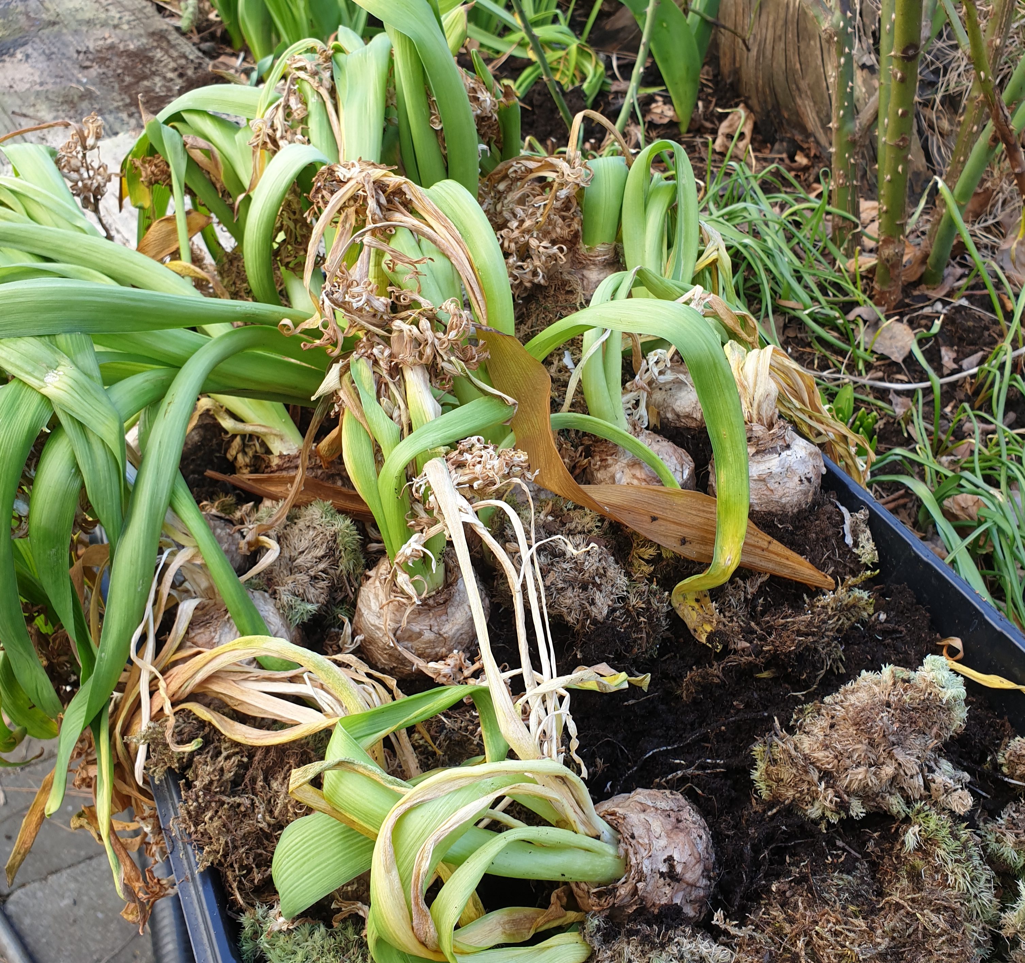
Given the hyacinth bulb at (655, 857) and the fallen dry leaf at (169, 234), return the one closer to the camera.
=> the hyacinth bulb
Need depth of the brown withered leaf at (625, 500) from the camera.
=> about 55.2 centimeters
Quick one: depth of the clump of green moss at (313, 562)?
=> about 57.9 centimeters
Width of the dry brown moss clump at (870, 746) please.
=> about 6.2 centimeters
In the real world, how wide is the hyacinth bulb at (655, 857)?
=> about 5.3 centimeters
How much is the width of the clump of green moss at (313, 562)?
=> about 6.3 centimeters
